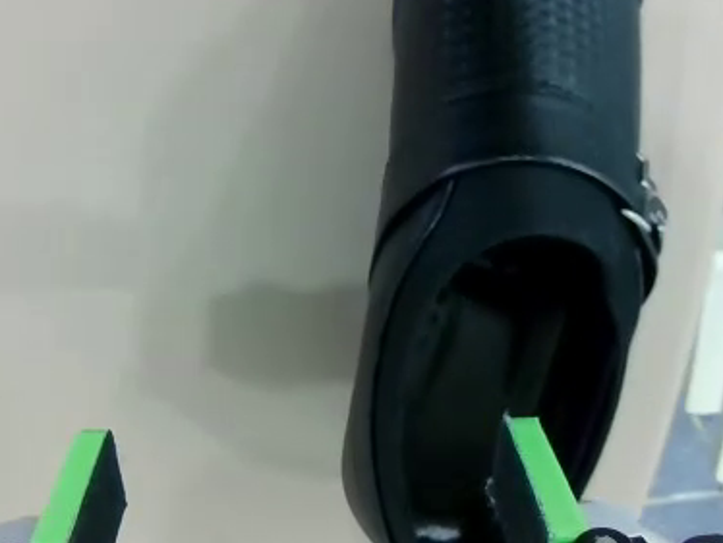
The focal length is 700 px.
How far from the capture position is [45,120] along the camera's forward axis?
0.226 m

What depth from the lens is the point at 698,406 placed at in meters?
1.075

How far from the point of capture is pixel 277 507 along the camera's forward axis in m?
0.264

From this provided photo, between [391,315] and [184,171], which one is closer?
[391,315]

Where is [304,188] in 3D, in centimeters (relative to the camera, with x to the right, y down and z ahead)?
(-1.9, -2.9, 24.0)

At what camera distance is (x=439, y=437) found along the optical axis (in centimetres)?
18.1

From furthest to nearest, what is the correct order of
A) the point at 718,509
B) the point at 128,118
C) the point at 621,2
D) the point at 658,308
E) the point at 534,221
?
1. the point at 718,509
2. the point at 658,308
3. the point at 128,118
4. the point at 621,2
5. the point at 534,221

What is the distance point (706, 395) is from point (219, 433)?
1032mm

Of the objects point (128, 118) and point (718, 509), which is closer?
point (128, 118)

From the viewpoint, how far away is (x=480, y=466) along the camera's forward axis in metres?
0.185

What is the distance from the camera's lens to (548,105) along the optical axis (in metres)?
0.166

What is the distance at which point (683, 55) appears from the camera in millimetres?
243

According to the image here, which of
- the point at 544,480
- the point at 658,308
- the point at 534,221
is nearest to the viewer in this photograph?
the point at 544,480

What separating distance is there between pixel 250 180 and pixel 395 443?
113mm

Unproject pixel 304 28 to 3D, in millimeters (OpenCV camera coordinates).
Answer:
(-19, -83, 229)

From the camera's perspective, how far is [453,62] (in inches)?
7.02

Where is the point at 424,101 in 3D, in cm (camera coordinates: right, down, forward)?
(1.7, -4.4, 18.0)

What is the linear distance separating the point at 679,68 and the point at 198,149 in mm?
183

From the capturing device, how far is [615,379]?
0.178m

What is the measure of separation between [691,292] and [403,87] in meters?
0.153

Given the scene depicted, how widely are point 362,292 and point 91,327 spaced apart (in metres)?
0.100

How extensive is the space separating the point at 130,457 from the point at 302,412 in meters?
0.070

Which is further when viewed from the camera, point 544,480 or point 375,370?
point 375,370
